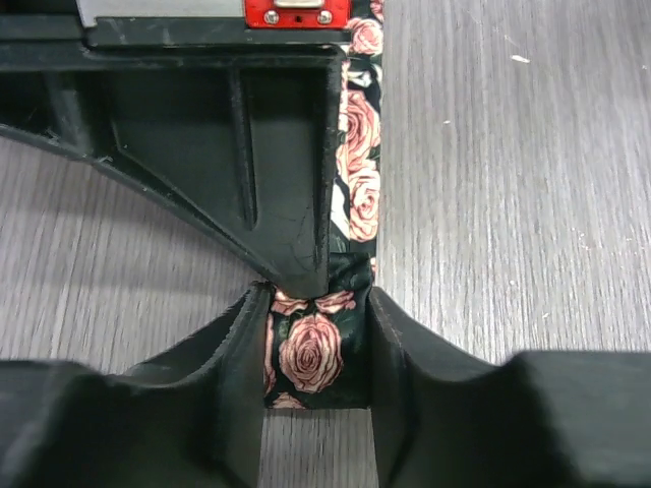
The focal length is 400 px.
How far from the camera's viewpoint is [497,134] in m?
0.177

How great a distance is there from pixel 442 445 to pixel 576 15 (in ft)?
0.740

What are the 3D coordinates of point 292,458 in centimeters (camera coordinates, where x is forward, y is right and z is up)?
(13.9, -1.2, -7.4)

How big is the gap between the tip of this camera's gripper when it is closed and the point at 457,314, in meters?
0.055

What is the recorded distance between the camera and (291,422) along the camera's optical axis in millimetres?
142

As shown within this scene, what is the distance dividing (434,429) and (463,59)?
17.7cm

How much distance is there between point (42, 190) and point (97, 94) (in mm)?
84

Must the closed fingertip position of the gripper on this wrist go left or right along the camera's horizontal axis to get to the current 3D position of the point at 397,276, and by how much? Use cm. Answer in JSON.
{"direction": "right", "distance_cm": 3.1}

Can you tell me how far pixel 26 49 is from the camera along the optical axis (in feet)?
0.257

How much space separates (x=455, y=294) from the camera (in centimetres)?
15.8

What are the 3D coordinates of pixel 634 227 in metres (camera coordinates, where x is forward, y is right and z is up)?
(0.171, 0.133, 0.008)

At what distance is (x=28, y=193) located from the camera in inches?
6.03

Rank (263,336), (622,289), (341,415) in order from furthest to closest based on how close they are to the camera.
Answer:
(622,289) > (341,415) > (263,336)

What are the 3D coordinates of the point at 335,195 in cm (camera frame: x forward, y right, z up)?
(13.3, 0.3, 1.7)

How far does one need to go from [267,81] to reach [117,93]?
36 millimetres

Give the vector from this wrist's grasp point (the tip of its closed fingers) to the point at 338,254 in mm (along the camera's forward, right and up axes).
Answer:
(-18, 7, 15)

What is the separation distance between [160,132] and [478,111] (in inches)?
5.43

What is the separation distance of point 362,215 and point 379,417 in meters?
0.064

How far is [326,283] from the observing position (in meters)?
0.126

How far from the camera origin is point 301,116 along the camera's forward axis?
0.103 metres

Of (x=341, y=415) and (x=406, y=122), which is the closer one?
(x=341, y=415)

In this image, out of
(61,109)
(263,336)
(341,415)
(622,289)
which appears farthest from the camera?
(622,289)

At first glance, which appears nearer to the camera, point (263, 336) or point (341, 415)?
point (263, 336)

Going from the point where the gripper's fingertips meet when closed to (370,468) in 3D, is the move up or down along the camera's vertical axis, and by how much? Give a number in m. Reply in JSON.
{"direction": "down", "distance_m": 0.060}

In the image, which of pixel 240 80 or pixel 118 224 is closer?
pixel 240 80

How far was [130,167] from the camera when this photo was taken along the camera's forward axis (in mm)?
102

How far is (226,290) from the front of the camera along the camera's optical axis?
0.495 ft
